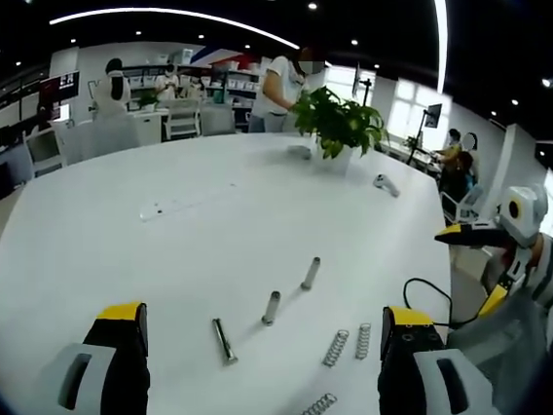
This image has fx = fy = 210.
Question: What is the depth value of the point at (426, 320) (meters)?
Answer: It's roughly 0.067 m from the lens.

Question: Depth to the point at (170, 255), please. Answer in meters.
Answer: Close to 0.292 m.

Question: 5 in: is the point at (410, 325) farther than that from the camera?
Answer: no

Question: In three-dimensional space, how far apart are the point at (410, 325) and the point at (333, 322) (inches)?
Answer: It comes to 7.9 in.

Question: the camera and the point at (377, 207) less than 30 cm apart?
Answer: no

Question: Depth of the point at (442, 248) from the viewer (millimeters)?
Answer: About 445 mm from the camera.

